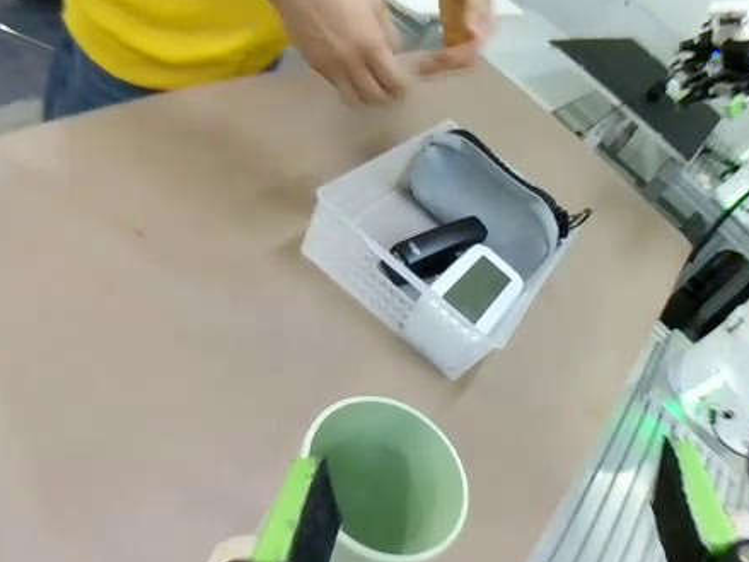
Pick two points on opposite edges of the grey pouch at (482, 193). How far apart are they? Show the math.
True size ≈ 18.8 cm
Endpoints: (422, 152), (557, 245)
Size in pixels = √((557 - 422)² + (245 - 152)²) = 164 px
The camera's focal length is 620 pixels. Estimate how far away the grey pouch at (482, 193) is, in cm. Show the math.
Distance from the camera = focal length · true size / size in pixels = 620 · 18.8 / 164 = 71.1 cm
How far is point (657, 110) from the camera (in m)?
2.01
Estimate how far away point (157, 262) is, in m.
0.49
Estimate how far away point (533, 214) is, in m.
0.68
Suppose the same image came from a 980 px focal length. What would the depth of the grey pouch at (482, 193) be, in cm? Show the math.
Distance from the camera = focal length · true size / size in pixels = 980 · 18.8 / 164 = 112.3 cm
